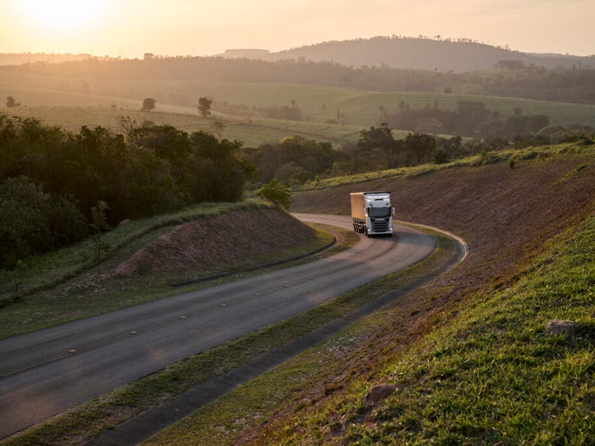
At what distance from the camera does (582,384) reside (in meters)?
7.24

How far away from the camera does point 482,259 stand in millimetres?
29382

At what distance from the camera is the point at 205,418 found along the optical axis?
12105 mm

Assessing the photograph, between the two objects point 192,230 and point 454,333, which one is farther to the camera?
point 192,230

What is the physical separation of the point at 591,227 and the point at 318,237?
29.7 m

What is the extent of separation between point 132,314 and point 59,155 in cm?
2174

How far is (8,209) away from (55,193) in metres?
6.88

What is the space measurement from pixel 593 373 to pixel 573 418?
1.12m

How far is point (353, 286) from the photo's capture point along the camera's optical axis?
2539 centimetres

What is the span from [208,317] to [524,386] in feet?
47.7

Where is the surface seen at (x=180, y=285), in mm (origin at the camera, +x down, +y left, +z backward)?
(3253, 6123, -27686)

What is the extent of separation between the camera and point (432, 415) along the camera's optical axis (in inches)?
300

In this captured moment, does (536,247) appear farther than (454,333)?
Yes

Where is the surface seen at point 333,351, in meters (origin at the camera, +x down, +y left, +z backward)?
(4.02, -1.12, -16.40)

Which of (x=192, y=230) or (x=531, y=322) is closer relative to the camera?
(x=531, y=322)

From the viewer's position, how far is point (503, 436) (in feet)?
22.2

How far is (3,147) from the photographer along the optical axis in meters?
36.6

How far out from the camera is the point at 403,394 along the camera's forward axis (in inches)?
332

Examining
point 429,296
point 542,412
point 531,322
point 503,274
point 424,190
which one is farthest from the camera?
point 424,190

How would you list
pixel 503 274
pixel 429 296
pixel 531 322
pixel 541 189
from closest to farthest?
1. pixel 531 322
2. pixel 503 274
3. pixel 429 296
4. pixel 541 189

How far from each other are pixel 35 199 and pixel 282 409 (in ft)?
88.6

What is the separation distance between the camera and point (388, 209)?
45.0 m

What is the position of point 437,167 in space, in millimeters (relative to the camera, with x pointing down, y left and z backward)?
(-7016, -17673, -66171)
